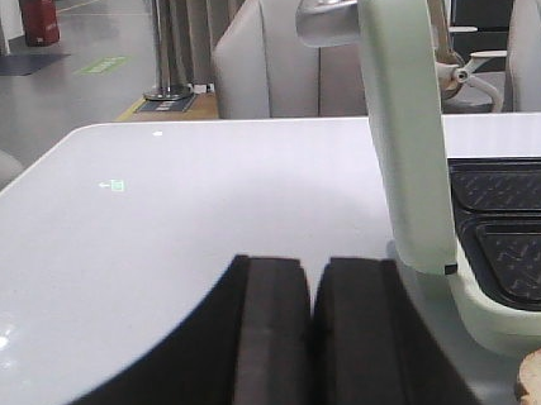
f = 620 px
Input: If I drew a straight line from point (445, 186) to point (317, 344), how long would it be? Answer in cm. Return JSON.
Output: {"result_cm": 24.4}
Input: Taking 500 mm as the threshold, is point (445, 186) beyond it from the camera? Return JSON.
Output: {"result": false}
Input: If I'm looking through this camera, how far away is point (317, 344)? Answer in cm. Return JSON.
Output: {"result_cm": 9.4}
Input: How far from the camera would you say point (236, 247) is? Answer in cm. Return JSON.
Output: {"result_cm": 57.1}
